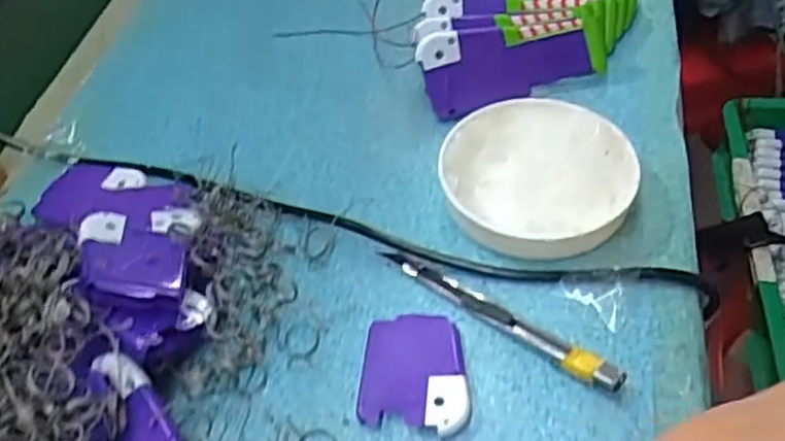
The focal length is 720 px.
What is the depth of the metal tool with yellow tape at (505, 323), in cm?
36.5
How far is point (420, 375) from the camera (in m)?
0.347
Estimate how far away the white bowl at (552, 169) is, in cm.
41.1
